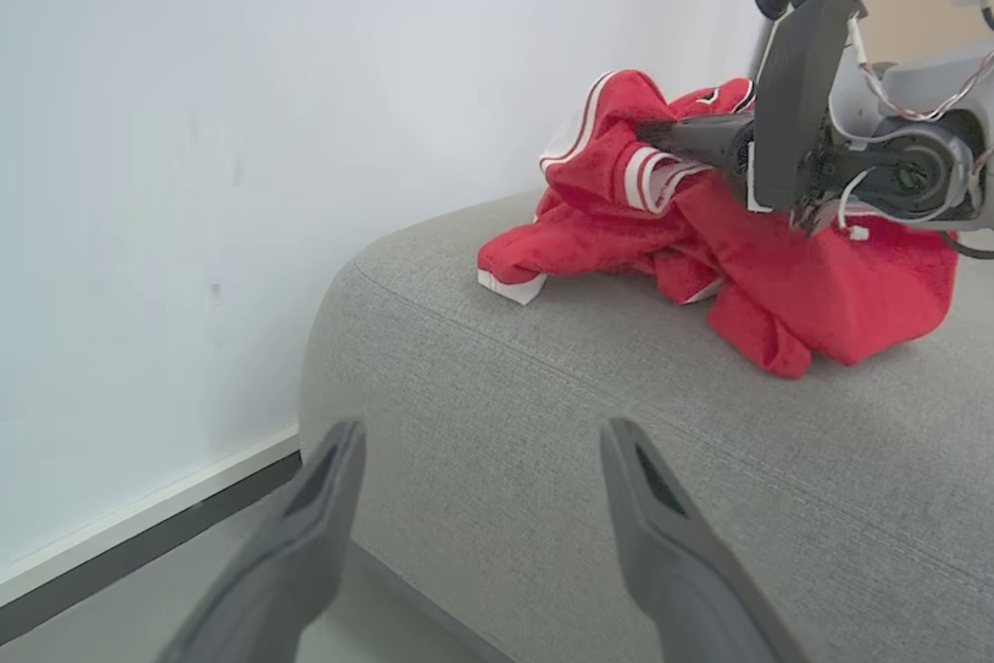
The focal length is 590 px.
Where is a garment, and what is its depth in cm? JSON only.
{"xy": [833, 296], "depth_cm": 32.4}
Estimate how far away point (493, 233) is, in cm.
45.1
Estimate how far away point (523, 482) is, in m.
0.360
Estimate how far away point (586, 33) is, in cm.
77.9
